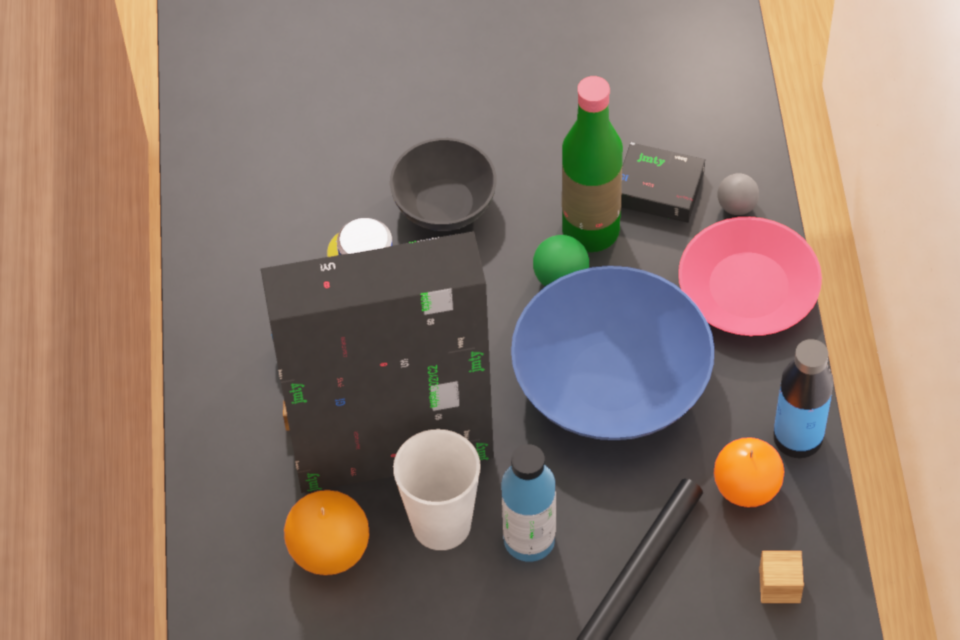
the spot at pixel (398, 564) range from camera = 2.28 metres
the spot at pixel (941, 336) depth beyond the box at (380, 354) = 0.81 metres
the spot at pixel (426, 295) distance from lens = 2.08 metres
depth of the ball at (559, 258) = 2.40 metres
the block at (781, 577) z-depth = 2.22 metres
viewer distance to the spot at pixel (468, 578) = 2.27 metres
